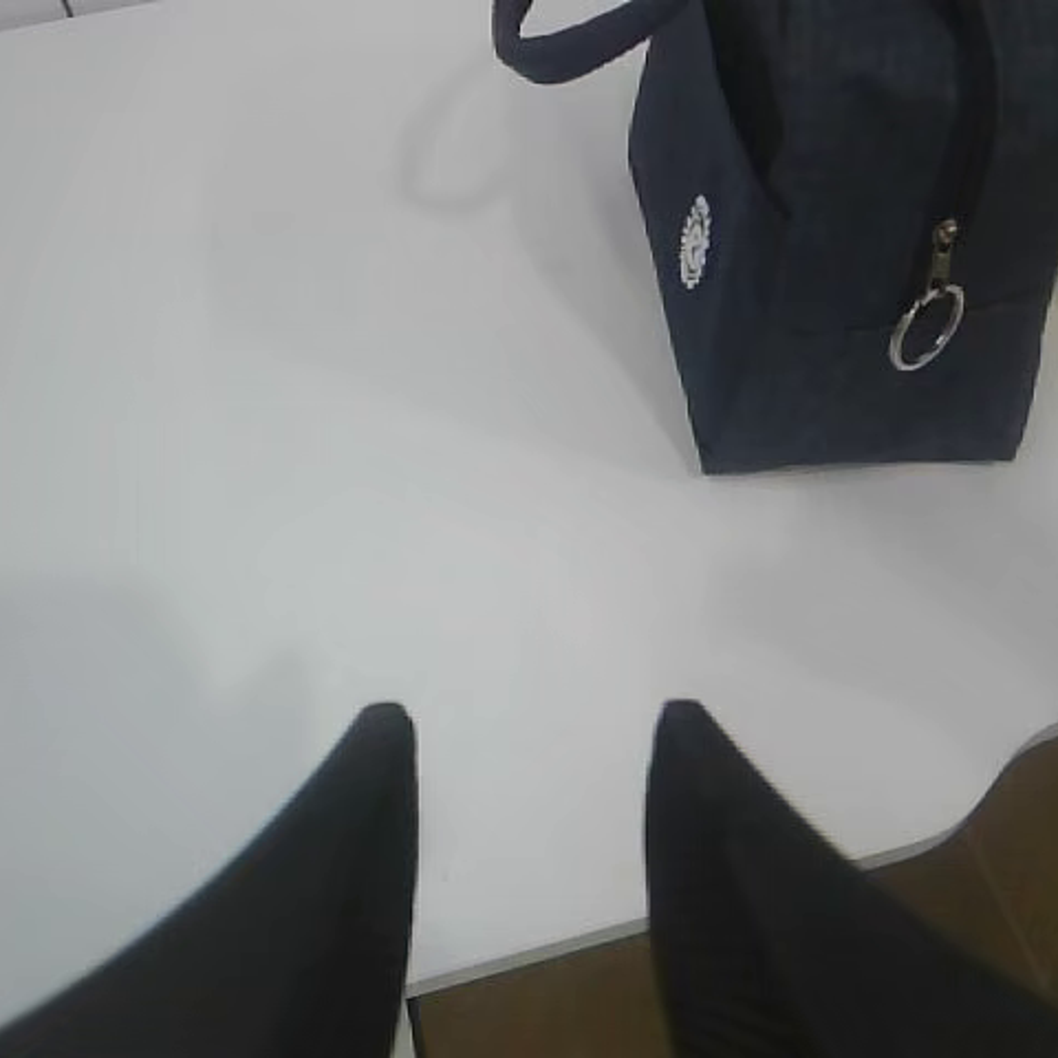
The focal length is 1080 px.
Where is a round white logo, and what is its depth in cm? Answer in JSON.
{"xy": [697, 221], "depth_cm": 40.7}
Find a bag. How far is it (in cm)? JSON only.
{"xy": [869, 175], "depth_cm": 30.8}
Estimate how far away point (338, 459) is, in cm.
44.1
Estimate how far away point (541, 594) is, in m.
0.398
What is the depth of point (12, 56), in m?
0.631
